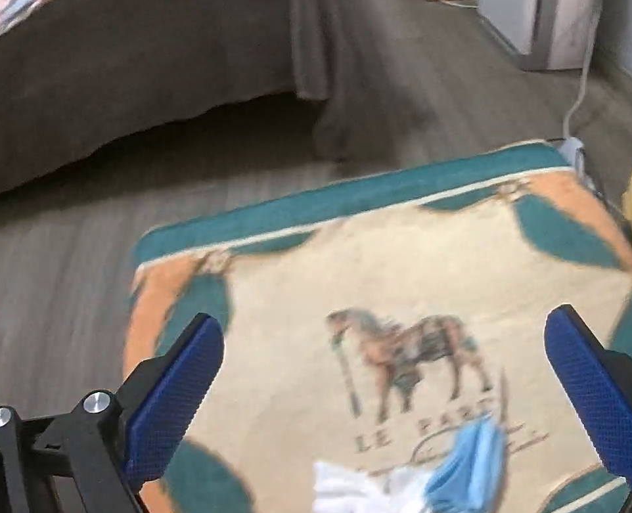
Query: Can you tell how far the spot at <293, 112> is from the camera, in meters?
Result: 0.971 m
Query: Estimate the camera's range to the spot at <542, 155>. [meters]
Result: 0.415 m
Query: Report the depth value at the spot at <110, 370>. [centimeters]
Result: 63.0 cm
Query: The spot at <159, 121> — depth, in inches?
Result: 31.8 in
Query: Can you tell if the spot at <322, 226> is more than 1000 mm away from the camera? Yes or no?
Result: No
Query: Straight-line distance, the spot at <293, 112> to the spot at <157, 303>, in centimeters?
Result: 71.3 cm
